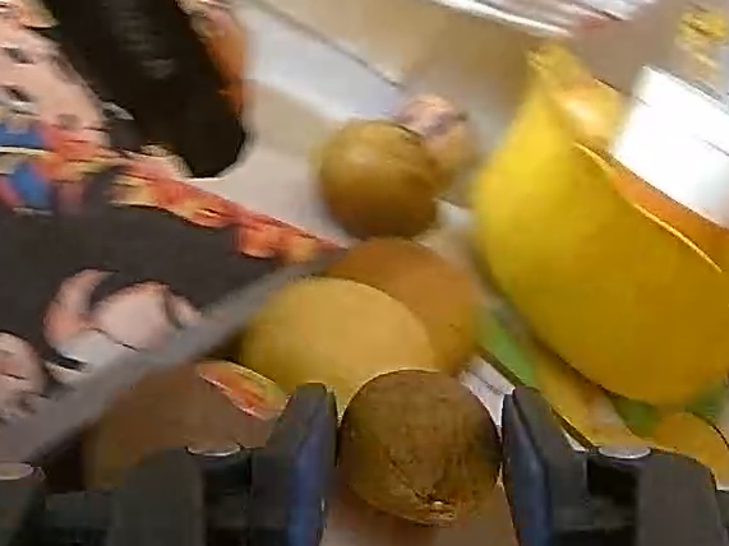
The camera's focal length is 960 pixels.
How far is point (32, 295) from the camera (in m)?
0.26
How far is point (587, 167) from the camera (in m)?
0.42
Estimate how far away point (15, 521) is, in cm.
7.8
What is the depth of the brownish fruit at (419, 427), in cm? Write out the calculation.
Physical size: about 2.3 cm
Edges: (419, 370), (419, 522)
Size in the image = 522 - 370 = 152 px
Distance = focal length * physical size / size in the image = 960 * 2.3 / 152 = 14.5 cm
